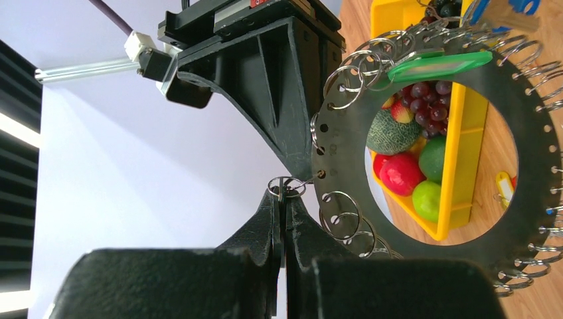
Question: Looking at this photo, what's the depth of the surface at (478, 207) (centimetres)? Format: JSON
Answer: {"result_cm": 44.1}

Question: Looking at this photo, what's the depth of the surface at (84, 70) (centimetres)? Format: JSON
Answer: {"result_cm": 86.4}

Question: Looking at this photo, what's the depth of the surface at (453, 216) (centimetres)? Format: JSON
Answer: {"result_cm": 44.8}

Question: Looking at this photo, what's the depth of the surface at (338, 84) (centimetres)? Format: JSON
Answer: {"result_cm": 14.0}

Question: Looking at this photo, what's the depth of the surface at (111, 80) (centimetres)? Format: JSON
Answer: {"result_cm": 87.9}

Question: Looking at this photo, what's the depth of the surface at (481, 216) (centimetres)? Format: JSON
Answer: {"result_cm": 43.7}

